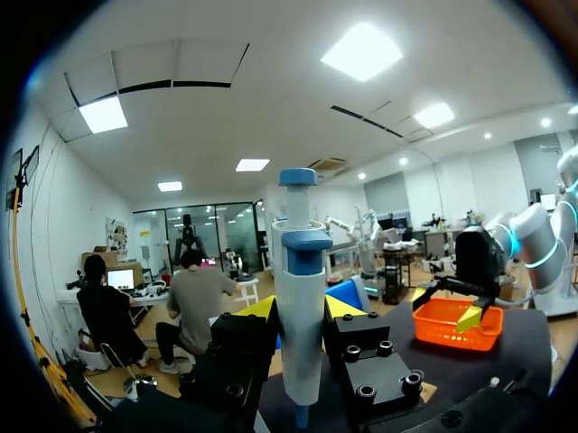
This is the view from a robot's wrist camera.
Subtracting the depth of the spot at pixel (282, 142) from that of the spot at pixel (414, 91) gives -1.32 m.
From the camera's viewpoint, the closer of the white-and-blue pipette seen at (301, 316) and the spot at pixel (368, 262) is the white-and-blue pipette seen at (301, 316).
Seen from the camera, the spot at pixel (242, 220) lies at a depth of 6.01 m.
